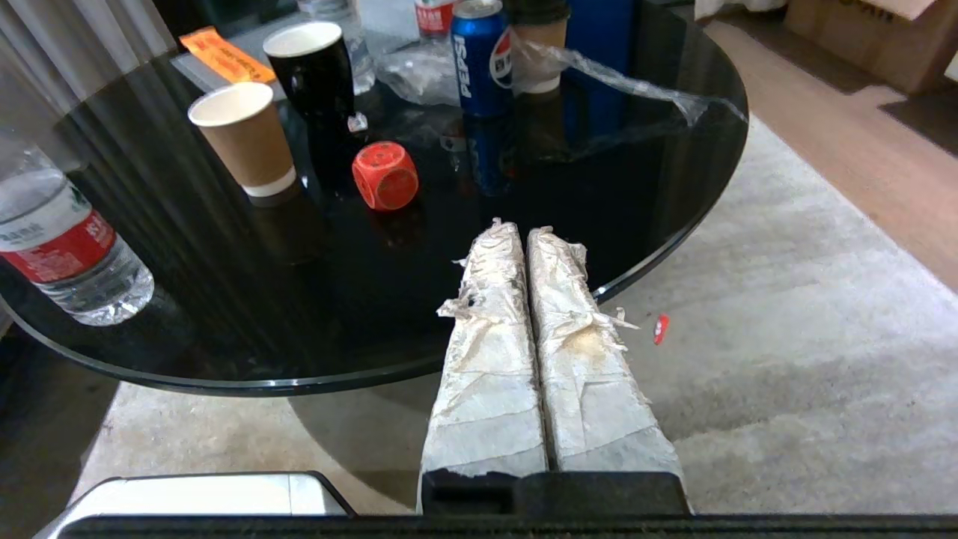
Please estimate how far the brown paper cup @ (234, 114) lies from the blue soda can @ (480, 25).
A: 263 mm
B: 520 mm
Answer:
A
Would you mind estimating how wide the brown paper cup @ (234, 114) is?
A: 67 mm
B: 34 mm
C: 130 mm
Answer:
A
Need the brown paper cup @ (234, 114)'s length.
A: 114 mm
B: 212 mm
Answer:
A
